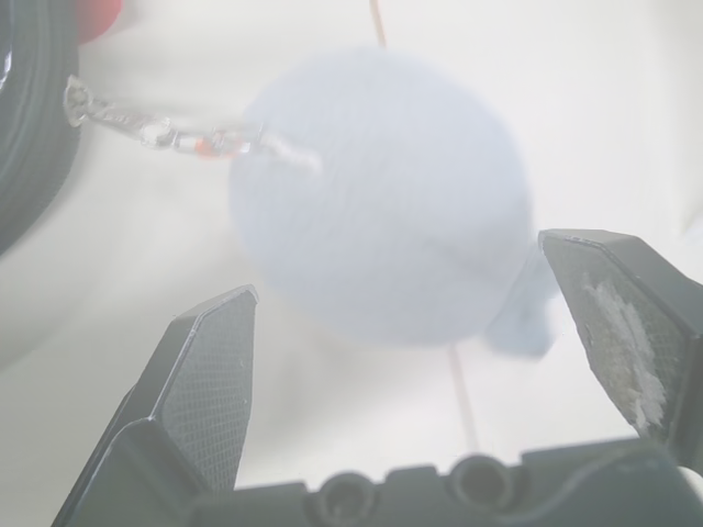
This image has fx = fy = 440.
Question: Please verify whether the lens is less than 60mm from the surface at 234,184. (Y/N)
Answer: N

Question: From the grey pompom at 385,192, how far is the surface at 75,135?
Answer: 81mm

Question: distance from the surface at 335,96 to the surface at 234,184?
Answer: 35mm

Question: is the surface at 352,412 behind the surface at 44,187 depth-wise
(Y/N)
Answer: Y

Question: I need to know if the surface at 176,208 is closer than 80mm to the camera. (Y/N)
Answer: N

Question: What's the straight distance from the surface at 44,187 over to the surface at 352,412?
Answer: 115mm

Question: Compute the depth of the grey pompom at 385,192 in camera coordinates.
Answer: 104mm

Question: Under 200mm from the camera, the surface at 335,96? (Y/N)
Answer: Y

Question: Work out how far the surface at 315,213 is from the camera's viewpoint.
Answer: 101mm

